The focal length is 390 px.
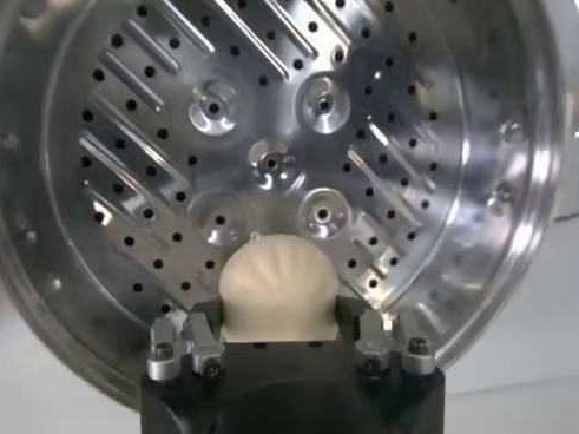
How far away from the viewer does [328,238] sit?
0.283 meters

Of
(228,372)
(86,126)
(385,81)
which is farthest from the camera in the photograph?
(385,81)

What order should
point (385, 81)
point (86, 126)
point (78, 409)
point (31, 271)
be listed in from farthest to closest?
point (78, 409) > point (385, 81) > point (86, 126) > point (31, 271)

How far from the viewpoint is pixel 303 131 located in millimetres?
262

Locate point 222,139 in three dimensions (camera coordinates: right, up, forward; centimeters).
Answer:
(-4.4, 5.0, 25.2)

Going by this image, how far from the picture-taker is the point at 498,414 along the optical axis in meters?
0.538

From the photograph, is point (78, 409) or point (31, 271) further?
point (78, 409)

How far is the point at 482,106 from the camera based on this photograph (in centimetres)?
25.8

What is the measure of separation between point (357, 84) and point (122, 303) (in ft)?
0.721

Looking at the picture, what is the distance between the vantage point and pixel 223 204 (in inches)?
10.29

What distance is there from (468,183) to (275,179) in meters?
0.139

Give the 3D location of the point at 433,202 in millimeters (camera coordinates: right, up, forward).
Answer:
(107, 11, 295)

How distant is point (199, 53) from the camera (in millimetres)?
237

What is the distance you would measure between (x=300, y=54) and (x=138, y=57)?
10.0 centimetres

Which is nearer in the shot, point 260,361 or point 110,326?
point 260,361

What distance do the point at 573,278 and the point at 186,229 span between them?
1.696 ft

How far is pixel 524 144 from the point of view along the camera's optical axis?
23.0cm

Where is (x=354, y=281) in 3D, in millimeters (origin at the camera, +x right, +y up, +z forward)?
(49, -48, 295)

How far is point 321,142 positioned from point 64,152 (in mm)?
164

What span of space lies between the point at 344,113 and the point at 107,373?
21.1cm

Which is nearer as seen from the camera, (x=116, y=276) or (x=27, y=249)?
(x=27, y=249)

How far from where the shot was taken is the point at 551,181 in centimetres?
21.6

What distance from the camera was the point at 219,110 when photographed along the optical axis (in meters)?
0.247
